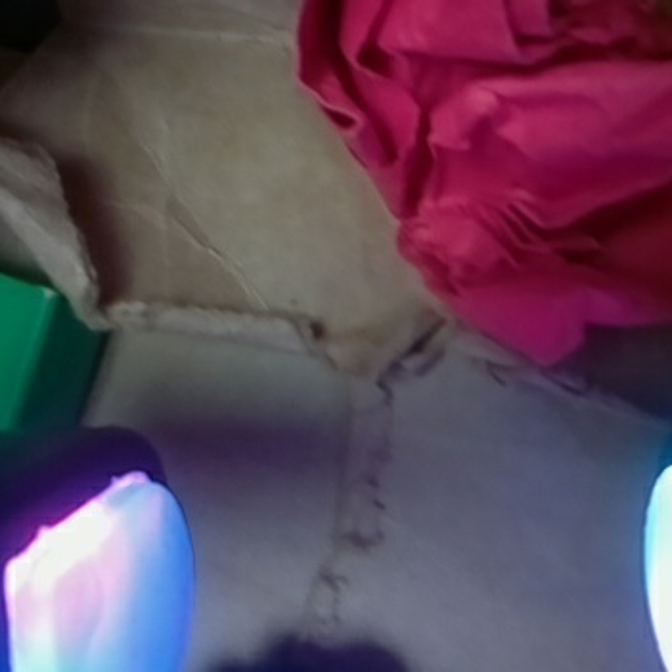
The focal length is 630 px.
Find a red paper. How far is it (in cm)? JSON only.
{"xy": [546, 127], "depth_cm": 6.4}
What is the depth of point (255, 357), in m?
0.097
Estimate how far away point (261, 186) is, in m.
0.098
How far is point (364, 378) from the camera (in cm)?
9.3
